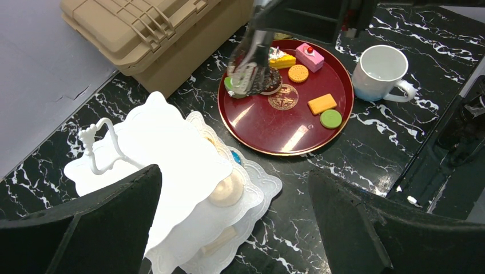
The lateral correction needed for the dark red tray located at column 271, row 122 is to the right.
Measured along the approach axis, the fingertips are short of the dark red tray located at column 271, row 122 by 306 mm.
